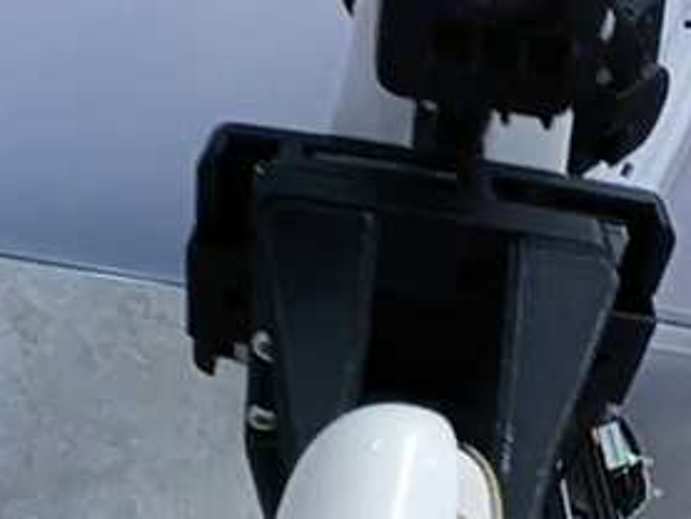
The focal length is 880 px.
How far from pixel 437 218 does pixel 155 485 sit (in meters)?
0.38

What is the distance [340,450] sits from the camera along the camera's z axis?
10.8 cm

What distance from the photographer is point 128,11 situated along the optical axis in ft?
2.05

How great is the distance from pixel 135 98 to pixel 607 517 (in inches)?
17.98

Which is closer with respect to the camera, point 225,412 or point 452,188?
point 452,188

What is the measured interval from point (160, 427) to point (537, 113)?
0.43m

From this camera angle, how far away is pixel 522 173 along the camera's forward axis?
179 mm

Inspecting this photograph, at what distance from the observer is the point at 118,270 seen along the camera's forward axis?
2.212 feet

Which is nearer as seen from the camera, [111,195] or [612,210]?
[612,210]

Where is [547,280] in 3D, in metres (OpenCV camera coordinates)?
(0.036, 0.004, 0.155)

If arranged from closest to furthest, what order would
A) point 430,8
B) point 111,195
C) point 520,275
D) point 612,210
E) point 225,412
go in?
point 430,8 < point 520,275 < point 612,210 < point 225,412 < point 111,195

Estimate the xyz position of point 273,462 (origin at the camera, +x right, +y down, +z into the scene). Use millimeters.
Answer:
(-12, 35, 147)

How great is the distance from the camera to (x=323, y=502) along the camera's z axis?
104 mm

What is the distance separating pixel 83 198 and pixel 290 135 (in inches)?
22.14

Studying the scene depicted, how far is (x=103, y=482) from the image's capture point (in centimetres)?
48.3

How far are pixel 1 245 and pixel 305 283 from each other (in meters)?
0.65

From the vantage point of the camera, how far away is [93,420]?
52.3cm

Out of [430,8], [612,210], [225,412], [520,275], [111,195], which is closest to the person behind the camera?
[430,8]

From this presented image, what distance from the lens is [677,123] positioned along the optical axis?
0.44 m

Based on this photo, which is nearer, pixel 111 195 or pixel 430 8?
pixel 430 8

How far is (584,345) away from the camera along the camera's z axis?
0.486 feet

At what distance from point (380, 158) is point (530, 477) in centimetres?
7.4

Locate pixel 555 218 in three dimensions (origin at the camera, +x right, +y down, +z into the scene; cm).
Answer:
(4.1, -0.8, 16.9)
